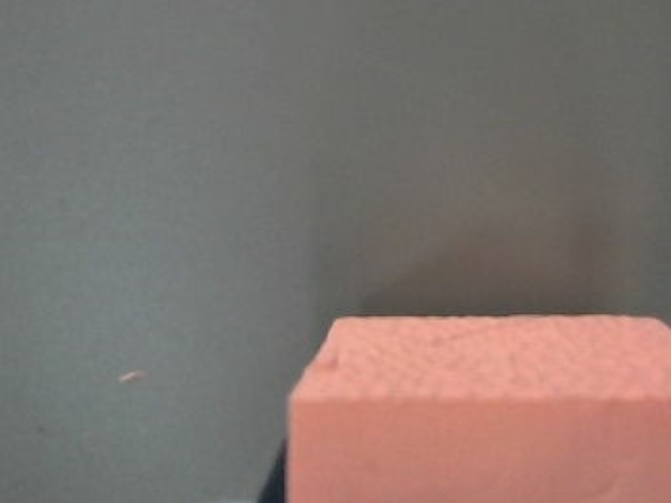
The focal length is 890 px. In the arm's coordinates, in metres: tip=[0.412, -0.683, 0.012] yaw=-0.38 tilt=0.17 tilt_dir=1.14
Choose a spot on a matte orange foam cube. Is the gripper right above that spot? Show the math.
Matte orange foam cube: pixel (467, 448)
Going straight down, the gripper lands at: (497, 445)
Offset right in the picture ≈ -0.007 m
Offset up in the picture ≈ 0.013 m
Picture right, in the arm's axes = (cos(yaw), sin(yaw)) = (cos(-0.38), sin(-0.38)) = (0.929, -0.371)
Picture up, in the arm's axes = (-sin(yaw), cos(yaw)) = (0.371, 0.929)
Move = offset right × picture right + offset up × picture up = -0.007 × (0.929, -0.371) + 0.013 × (0.371, 0.929) = (-0.002, 0.015) m
New position = tip + move = (0.412, -0.683) + (-0.002, 0.015) = (0.410, -0.668) m
Length of the move = √((-0.002)² + 0.015²) = 0.015 m
Lined up (within 0.02 m)? 0.015 < 0.02, so yes
